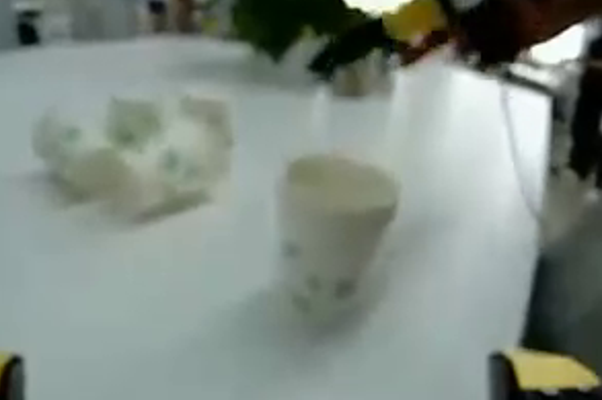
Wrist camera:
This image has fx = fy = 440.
How wide is the white paper cup at 335,202, so I know how far to open the claw, in cm? Answer: 6.0 cm
How far into the scene is the white paper cup at 335,202, counting from the camera, in cm? Answer: 23.4 cm
Sanity check: how long is the white paper cup at 335,202 really, in cm? Answer: 10.0 cm
